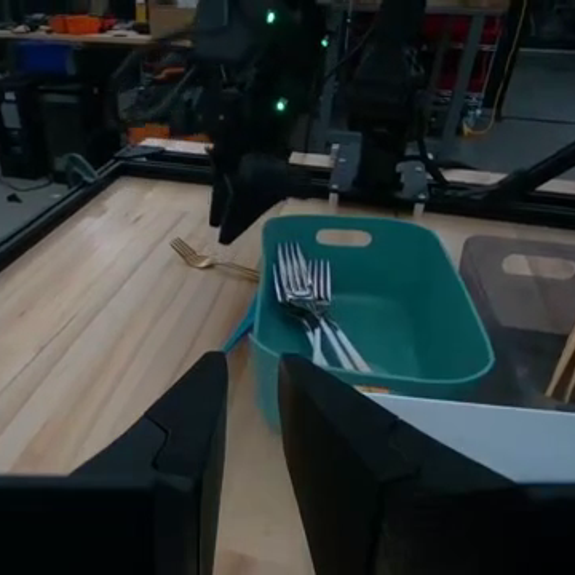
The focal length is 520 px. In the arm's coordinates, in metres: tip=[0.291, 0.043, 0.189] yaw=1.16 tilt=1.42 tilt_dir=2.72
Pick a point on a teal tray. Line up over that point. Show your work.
Teal tray: at (403, 310)
Spot straight below the gripper: below the image
Offset right in the image ≈ 0.162 m
Offset up in the image ≈ 0.307 m
Image right, in the arm's axes = (cos(yaw), sin(yaw)) = (cos(1.16), sin(1.16)) = (0.399, 0.917)
Image up, in the arm's axes = (-sin(yaw), cos(yaw)) = (-0.917, 0.399)
Move = offset right × image right + offset up × image up = 0.162 × (0.399, 0.917) + 0.307 × (-0.917, 0.399) = (-0.217, 0.271) m
Goal = tip + move = (0.291, 0.043) + (-0.217, 0.271) = (0.074, 0.314) m
Distance to move = √((-0.217)² + 0.271²) = 0.347 m
Already lined up (within 0.02 m)? 0.347 ≥ 0.02, so no
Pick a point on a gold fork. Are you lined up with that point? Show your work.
Gold fork: at (197, 261)
Spot straight below the gripper: below the image
Offset right in the image ≈ -0.023 m
Offset up in the image ≈ 0.413 m
Image right, in the arm's axes = (cos(yaw), sin(yaw)) = (cos(1.16), sin(1.16)) = (0.399, 0.917)
Image up, in the arm's axes = (-sin(yaw), cos(yaw)) = (-0.917, 0.399)
Move = offset right × image right + offset up × image up = -0.023 × (0.399, 0.917) + 0.413 × (-0.917, 0.399) = (-0.388, 0.144) m
Goal = tip + move = (0.291, 0.043) + (-0.388, 0.144) = (-0.097, 0.187) m
Distance to move = √((-0.388)² + 0.144²) = 0.414 m
Lined up (within 0.02 m)? 0.414 ≥ 0.02, so no
